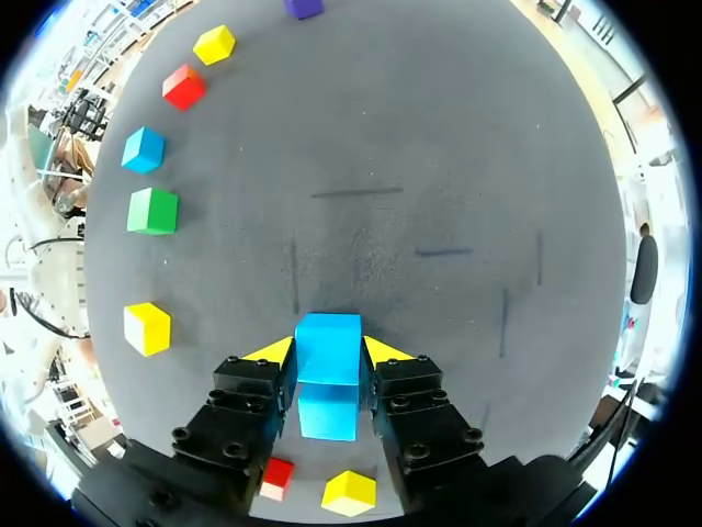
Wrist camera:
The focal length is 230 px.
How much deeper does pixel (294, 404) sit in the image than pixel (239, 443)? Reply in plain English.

Depth-wise, pixel (294, 404) exceeds pixel (239, 443) by 8.7 cm.

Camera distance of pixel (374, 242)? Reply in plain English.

The camera depth at pixel (374, 242) is 12.7 cm.

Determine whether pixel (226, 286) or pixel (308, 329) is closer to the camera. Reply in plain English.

When pixel (226, 286) and pixel (308, 329) are compared by distance to the camera, the closer is pixel (308, 329).

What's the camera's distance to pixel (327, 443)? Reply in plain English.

Looking through the camera, pixel (327, 443) is about 12.7 cm away.

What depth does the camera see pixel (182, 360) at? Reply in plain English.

From the viewpoint of this photo, pixel (182, 360) is 14.4 cm away.

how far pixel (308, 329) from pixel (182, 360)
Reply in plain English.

The distance separating pixel (308, 329) and pixel (182, 360) is roughly 13.2 cm.

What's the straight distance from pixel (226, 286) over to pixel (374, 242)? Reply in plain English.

Pixel (226, 286) and pixel (374, 242) sit about 9.7 cm from each other.

